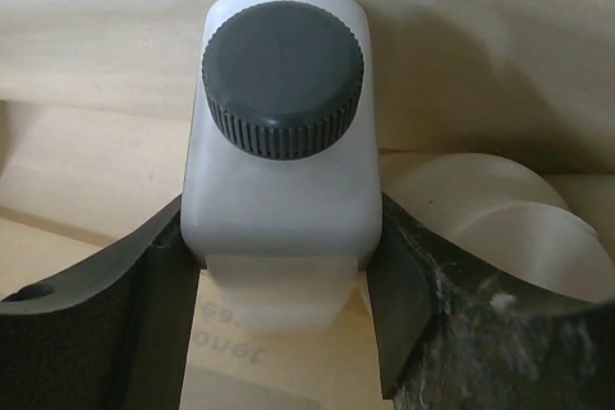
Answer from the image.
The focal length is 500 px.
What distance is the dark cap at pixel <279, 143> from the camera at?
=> About 9.6 centimetres
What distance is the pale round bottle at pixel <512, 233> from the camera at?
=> About 12.4 centimetres
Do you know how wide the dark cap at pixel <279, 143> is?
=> About 3.0 centimetres
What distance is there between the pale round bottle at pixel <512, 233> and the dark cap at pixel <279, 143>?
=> About 6.8 centimetres
